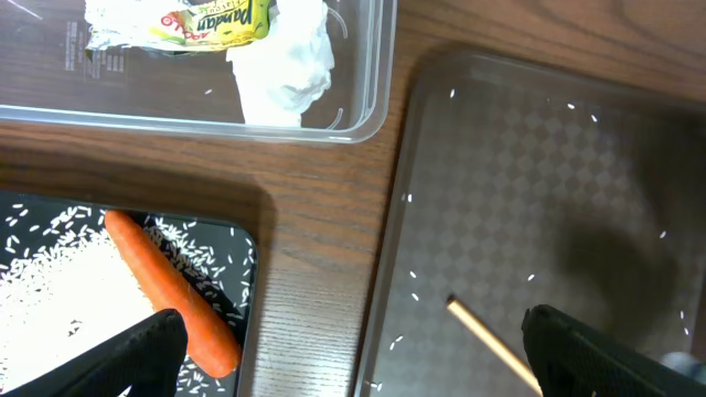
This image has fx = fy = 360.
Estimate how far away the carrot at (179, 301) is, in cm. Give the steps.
Real size: about 13.9 cm
Edges: (111, 210), (231, 371)
Apparent size = sqrt((231 - 111)^2 + (371 - 210)^2) = 201 px
Distance = focal length * real size / apparent size = 360 * 13.9 / 201 = 24.9 cm
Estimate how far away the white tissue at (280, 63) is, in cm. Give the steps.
Real size: about 7.0 cm
Edges: (233, 63), (333, 63)
Apparent size = 333 - 233 = 100 px
Distance = focal length * real size / apparent size = 360 * 7.0 / 100 = 25.2 cm
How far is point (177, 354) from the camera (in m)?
0.092
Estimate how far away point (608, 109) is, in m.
0.294
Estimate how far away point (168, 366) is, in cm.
8.7
